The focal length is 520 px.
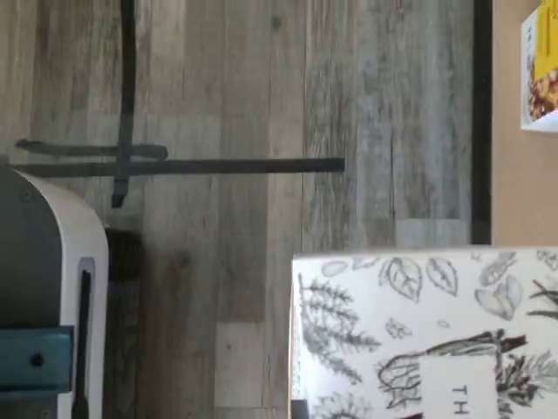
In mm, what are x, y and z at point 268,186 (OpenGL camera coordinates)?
(-23, 44, -704)

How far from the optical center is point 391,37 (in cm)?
71.7

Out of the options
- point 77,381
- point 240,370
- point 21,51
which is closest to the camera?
point 77,381

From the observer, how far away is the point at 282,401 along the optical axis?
676 millimetres

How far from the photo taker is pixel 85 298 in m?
0.414

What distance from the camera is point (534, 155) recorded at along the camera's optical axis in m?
0.626

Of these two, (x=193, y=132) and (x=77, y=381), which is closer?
(x=77, y=381)

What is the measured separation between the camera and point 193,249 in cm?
69.8

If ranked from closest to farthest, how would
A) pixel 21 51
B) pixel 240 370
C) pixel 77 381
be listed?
pixel 77 381, pixel 240 370, pixel 21 51

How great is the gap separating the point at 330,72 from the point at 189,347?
1.352 ft

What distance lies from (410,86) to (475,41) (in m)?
0.106

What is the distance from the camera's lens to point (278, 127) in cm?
71.0

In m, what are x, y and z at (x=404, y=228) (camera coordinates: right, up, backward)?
(0.157, -0.012, -0.695)

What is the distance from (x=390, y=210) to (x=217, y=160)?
0.241m

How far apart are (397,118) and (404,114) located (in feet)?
0.038

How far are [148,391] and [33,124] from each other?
1.272 feet

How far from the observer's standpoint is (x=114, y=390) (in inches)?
26.84

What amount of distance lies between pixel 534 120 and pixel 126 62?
20.54 inches

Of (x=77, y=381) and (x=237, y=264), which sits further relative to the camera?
(x=237, y=264)

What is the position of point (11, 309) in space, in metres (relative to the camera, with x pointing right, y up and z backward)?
(-0.192, -0.063, -0.369)

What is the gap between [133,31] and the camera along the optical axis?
0.725 metres

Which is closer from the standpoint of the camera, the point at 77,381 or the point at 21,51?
the point at 77,381

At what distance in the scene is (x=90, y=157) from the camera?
2.332 ft
